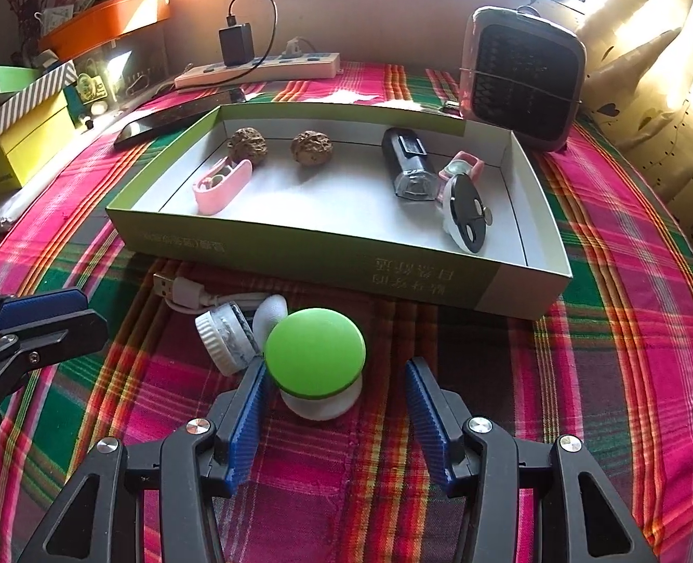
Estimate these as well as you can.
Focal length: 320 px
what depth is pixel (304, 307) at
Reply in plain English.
It's about 14.7 cm away.
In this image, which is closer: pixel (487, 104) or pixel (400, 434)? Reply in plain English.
Pixel (400, 434), it seems.
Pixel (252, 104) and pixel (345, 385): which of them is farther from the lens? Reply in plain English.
Probably pixel (252, 104).
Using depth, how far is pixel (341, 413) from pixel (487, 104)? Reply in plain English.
Roughly 27.9 cm in a straight line.
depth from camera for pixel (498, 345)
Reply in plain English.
Looks like 13.4 cm.
